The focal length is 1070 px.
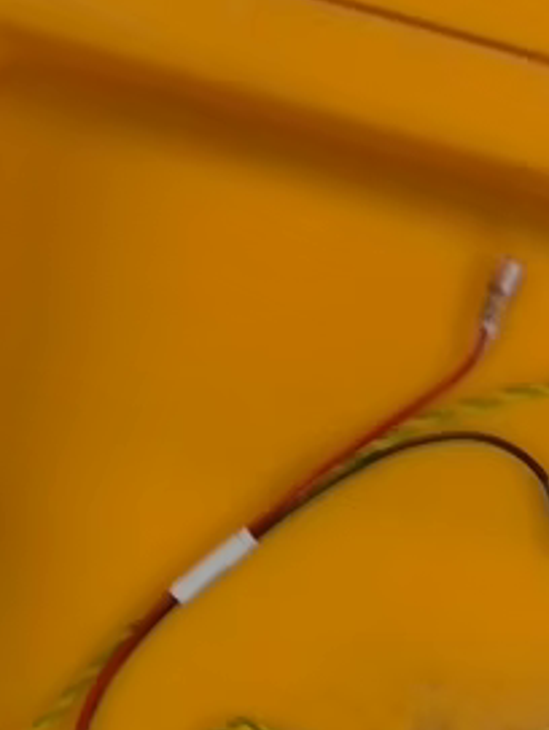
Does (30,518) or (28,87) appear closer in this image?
(28,87)

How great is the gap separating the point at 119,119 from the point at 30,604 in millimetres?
110

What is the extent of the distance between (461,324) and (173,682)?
0.106 m

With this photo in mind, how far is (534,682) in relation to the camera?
0.251 meters

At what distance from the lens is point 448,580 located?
0.802 feet

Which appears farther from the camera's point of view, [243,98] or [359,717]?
[359,717]

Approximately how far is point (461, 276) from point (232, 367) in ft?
0.175

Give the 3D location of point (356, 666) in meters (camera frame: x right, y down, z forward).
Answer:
(0.019, 0.070, 0.249)

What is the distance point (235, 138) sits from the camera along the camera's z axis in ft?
0.724

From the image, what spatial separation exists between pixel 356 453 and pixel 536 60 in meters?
0.104

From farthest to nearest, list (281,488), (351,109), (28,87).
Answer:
1. (281,488)
2. (28,87)
3. (351,109)

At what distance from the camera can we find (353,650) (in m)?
0.248

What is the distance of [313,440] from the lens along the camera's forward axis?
0.236 metres

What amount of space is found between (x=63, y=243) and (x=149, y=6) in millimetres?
82

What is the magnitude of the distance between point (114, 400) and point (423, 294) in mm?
71

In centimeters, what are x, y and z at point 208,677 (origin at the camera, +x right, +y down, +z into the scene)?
(-1.5, 7.2, 24.8)

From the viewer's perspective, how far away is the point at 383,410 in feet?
0.771

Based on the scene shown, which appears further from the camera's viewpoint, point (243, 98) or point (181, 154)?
point (181, 154)

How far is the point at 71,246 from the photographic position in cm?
22.6

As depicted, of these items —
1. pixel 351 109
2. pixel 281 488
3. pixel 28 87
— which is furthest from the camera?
pixel 281 488

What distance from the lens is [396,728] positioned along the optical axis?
253mm

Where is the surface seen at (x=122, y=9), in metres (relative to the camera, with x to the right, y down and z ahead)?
(-0.022, -0.051, 0.153)

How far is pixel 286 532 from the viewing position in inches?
9.48
